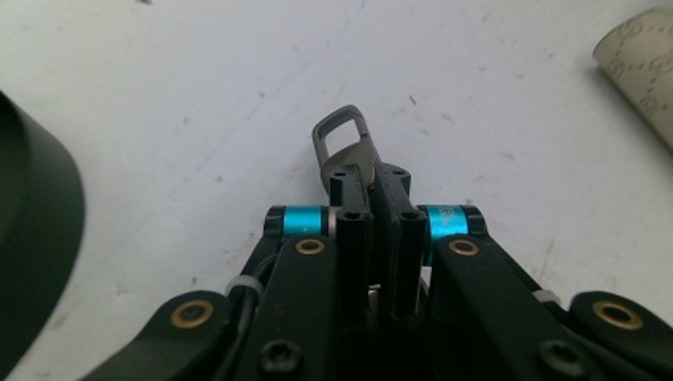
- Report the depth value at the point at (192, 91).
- Approximately 166 millimetres.
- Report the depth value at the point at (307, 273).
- Approximately 66 millimetres.
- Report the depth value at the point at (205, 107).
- Approximately 161 millimetres.
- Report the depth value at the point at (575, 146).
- Approximately 154 millimetres.
